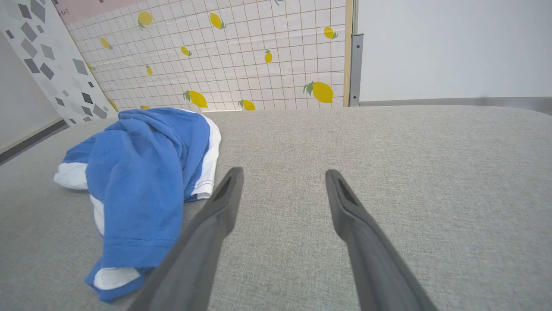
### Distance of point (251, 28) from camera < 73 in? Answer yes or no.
Yes

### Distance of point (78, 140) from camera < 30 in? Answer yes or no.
Yes

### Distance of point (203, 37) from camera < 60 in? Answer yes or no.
Yes

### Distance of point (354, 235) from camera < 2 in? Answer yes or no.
No

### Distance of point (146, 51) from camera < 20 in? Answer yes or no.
No

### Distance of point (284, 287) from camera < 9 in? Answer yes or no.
Yes

